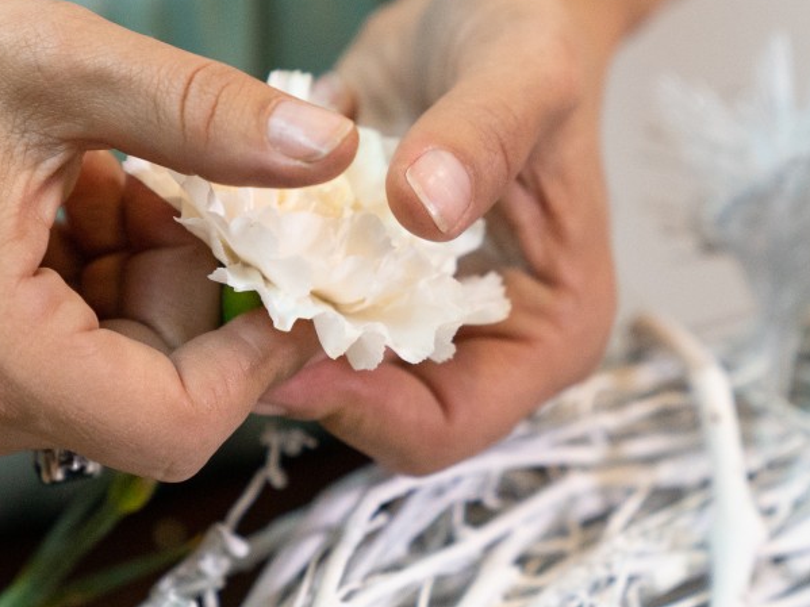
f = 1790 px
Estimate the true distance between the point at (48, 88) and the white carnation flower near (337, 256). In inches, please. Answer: 2.4 in
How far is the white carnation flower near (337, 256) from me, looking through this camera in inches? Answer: 13.0 in
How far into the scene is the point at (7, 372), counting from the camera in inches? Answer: 12.6 in
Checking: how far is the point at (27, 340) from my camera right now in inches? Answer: 12.6 in
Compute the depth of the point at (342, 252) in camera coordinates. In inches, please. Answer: 13.1 in
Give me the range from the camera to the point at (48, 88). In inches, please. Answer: 12.6 in
